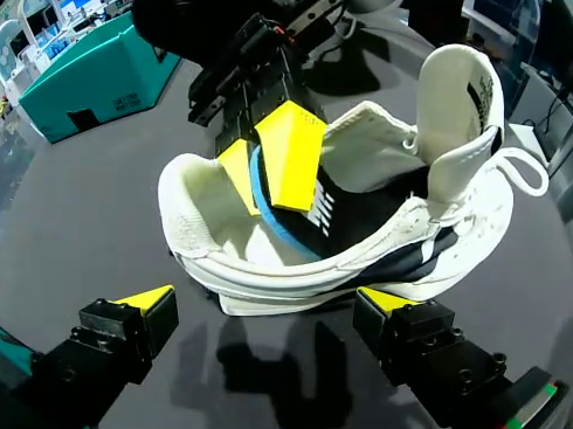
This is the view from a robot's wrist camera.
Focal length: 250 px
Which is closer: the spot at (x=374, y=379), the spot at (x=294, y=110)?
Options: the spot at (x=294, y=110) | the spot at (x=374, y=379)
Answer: the spot at (x=294, y=110)
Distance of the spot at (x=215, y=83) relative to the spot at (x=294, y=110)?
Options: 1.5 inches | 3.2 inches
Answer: 3.2 inches
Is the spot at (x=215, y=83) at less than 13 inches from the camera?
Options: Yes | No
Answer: Yes
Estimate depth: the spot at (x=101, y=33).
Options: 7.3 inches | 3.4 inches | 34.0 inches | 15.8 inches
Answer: 15.8 inches
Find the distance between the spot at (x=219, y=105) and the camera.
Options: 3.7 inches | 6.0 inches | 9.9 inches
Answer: 6.0 inches
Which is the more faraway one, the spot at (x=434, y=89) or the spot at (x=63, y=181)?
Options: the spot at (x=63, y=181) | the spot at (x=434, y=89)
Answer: the spot at (x=63, y=181)
